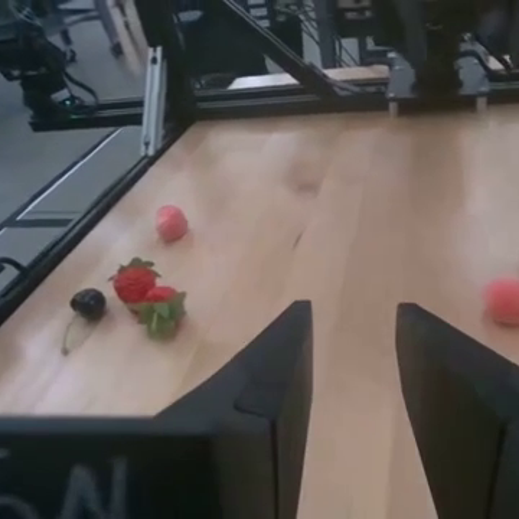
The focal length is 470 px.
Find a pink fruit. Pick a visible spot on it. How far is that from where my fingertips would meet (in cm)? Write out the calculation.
Where the fingertips would meet: pixel (353, 337), depth ≈ 10.9 cm
Pink fruit: pixel (172, 221), depth ≈ 44.6 cm
Ahead = object depth - fingertip depth = 44.6 - 10.9 = 33.7 cm
Right of the fingertips ≈ -14.1 cm
Down from the fingertips ≈ -5.4 cm
Straight-line distance = √(ahead² + right² + down²) = √(33.7² + (-14.1)² + (-5.4)²) = 36.9 cm
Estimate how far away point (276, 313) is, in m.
0.35
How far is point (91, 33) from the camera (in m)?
5.10
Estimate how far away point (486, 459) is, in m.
0.07
